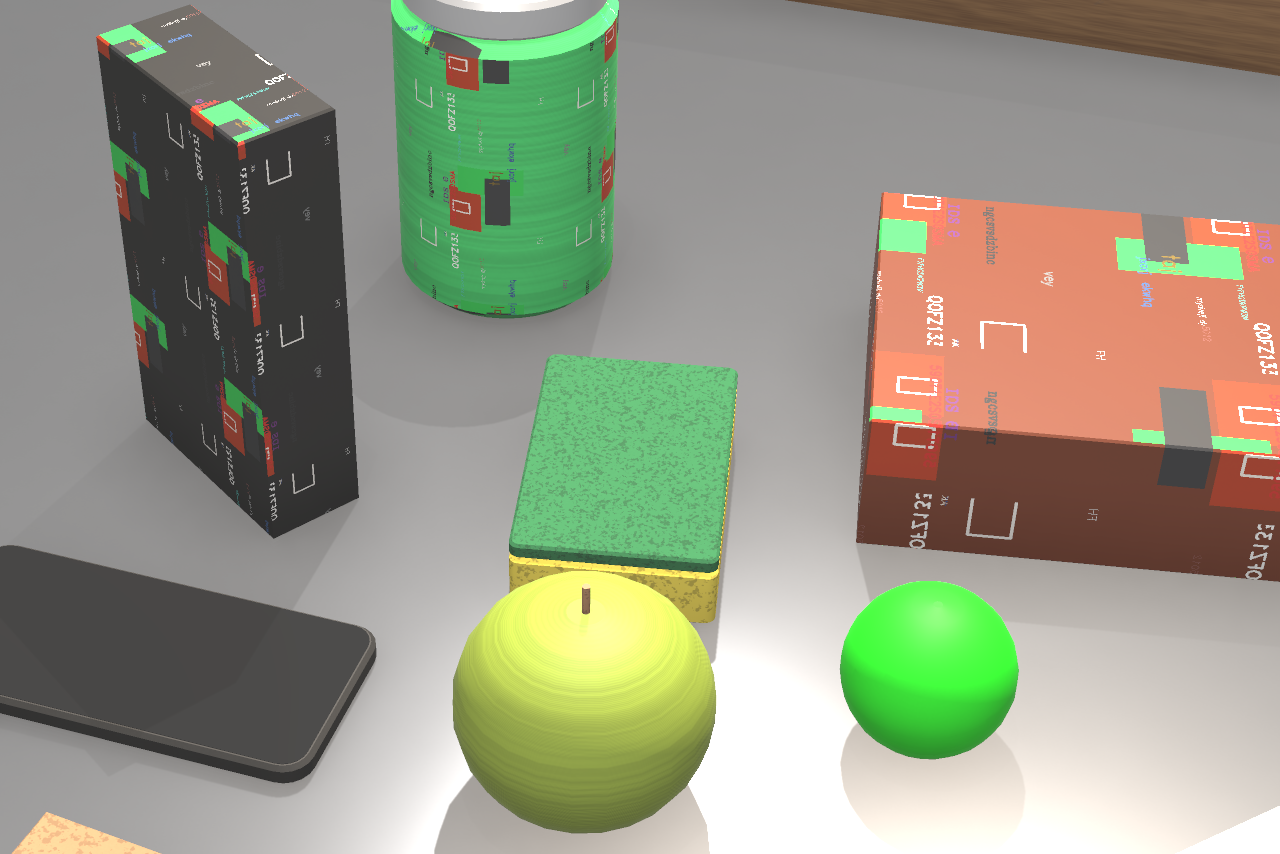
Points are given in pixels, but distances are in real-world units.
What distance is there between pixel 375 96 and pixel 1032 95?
11.97 inches

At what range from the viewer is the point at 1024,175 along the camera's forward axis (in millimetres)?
1043

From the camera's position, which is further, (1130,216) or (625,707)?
(1130,216)

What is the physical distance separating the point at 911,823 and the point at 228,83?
1.059ft

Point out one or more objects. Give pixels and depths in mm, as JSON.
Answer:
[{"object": "ball", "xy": [929, 670], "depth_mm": 728}]

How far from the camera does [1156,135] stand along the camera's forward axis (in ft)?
3.519

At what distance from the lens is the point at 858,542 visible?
0.845 metres

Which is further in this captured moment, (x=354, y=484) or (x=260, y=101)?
(x=354, y=484)

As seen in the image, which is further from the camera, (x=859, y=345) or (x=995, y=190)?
(x=995, y=190)

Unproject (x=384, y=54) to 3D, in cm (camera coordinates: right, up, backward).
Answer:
(-12.0, 17.5, -111.1)

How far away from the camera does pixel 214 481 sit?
86.1 centimetres

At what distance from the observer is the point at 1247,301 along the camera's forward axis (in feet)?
2.862

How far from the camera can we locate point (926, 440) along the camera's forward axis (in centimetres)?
81.4

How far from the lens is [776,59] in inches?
43.99

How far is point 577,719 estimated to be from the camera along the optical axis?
688 millimetres

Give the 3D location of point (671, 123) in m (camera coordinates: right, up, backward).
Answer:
(0.014, 0.137, -1.069)

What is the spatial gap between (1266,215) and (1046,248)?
17.4 centimetres

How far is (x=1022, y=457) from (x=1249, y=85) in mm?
376
